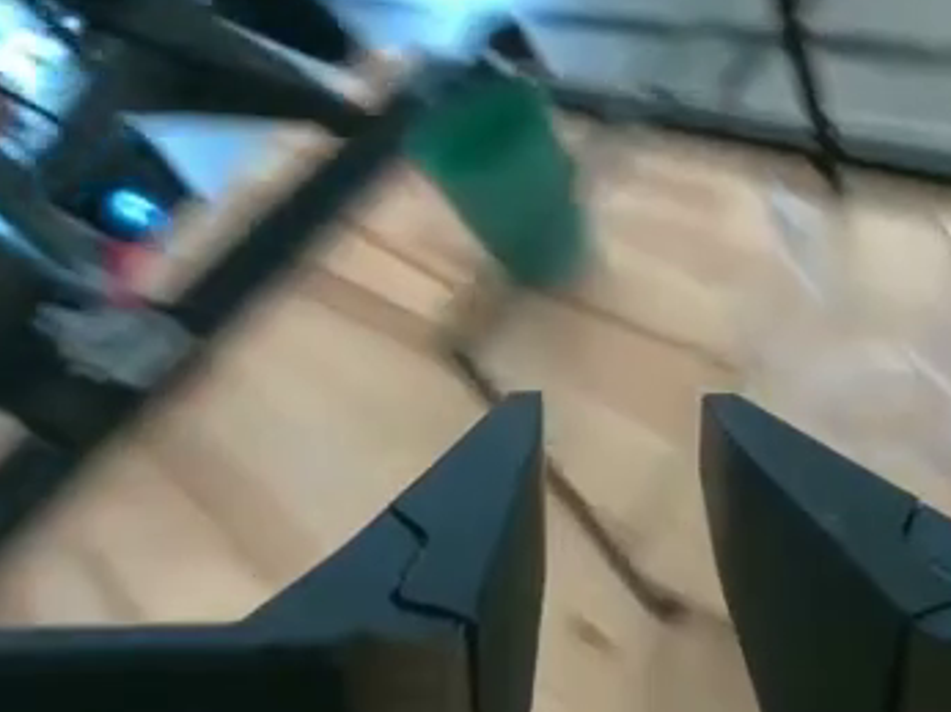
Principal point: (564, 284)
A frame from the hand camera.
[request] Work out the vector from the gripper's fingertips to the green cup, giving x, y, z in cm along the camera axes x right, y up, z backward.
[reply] (-5.0, 9.0, -38.4)
